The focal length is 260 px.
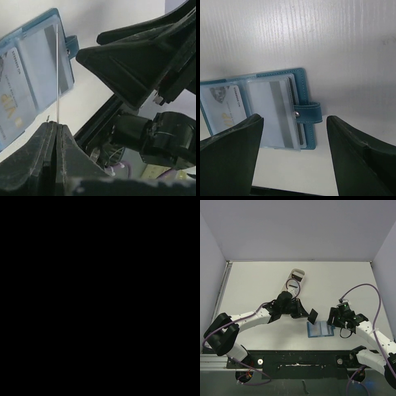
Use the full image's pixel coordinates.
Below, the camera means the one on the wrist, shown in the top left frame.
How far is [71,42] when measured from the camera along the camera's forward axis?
1.031 feet

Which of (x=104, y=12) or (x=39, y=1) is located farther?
(x=104, y=12)

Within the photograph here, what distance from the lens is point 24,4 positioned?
0.254 meters

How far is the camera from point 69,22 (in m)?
0.324

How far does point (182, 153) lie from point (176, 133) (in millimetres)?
31

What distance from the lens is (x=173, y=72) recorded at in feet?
0.795

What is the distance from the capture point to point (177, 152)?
1.308 feet

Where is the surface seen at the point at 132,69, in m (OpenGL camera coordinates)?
(0.031, 0.027, -0.250)

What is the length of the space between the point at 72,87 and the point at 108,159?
216mm

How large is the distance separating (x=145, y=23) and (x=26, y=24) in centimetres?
12.6

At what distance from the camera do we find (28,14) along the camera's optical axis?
0.860 feet

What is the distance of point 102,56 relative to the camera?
256 mm

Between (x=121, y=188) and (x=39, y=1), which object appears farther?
(x=39, y=1)

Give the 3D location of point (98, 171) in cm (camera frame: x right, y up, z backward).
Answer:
(0.0, -2.2, -8.1)

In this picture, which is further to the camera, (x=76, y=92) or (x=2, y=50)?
(x=76, y=92)

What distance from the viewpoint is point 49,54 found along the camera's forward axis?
0.936ft

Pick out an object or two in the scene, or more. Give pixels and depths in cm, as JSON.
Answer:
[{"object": "holder", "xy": [2, 92], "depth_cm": 24.0}]
